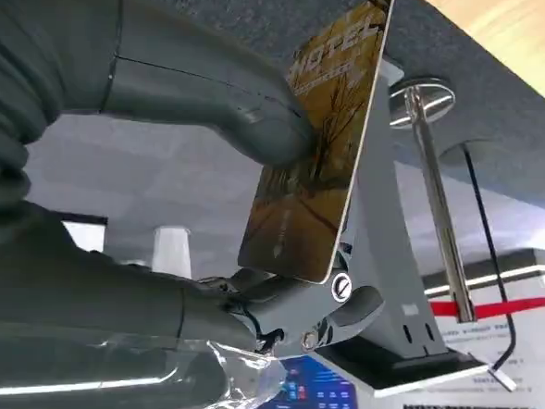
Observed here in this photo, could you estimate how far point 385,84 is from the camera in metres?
1.452

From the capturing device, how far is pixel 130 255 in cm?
334.2

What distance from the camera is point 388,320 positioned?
1.044 metres

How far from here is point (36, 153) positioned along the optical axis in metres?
1.866

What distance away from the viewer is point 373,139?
1.317 meters
